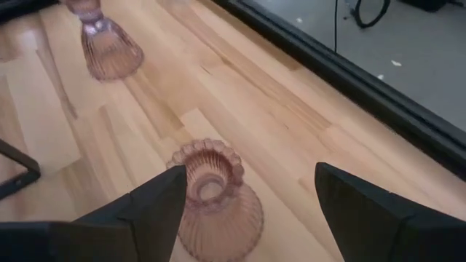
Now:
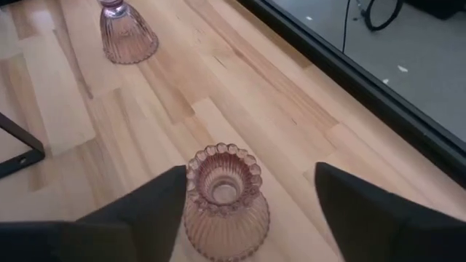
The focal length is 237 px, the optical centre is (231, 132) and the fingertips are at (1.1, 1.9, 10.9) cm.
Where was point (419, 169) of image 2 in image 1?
[421, 169]
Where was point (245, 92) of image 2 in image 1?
[234, 100]
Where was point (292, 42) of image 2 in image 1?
[280, 46]
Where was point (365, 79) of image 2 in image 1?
[358, 79]
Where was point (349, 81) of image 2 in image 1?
[340, 81]
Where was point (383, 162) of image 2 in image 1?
[382, 163]
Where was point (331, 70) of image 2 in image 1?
[322, 72]
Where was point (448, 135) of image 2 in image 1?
[448, 128]
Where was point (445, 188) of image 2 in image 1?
[451, 187]
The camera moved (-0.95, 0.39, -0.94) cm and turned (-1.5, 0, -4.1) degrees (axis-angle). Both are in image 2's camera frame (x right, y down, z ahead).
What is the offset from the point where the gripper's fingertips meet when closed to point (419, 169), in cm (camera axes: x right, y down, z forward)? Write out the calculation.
Same point in image 1: (421, 169)
Lens distortion: small
Corrected for the turn = (421, 169) rotated by (1.5, 0, 4.1) degrees = (417, 176)
Parallax in y = 176 - 169 = 7 px, too small to triangulate
Depth by eye ≈ 21.5 cm
Right of the camera ≈ 17.4 cm
Down from the camera ≈ 3.5 cm
From the fingertips = (right, down, depth) - fingertips = (17.4, 3.5, 21.5) - (1.1, 1.9, 10.9) = (16.3, 1.6, 10.6) cm
If I closed now, would that point be between the fingertips? no
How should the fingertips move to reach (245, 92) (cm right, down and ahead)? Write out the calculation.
Same point in image 1: (234, 100)
Lens distortion: small
Corrected for the turn = (234, 100) rotated by (1.5, 0, 4.1) degrees = (237, 94)
Parallax in x = 237 - 245 = -8 px, too small to triangulate
Depth by eye ≈ 26.5 cm
Right of the camera = (x - centre x) · depth / focal length = (245 - 231) · 26.5 / 237 = 1.6 cm
Down from the camera = (y - centre y) · depth / focal length = (92 - 132) · 26.5 / 237 = -4.5 cm
From the fingertips = (right, down, depth) - fingertips = (1.6, -4.5, 26.5) - (1.1, 1.9, 10.9) = (0.5, -6.4, 15.6) cm
If I closed now, would that point be between the fingertips? no
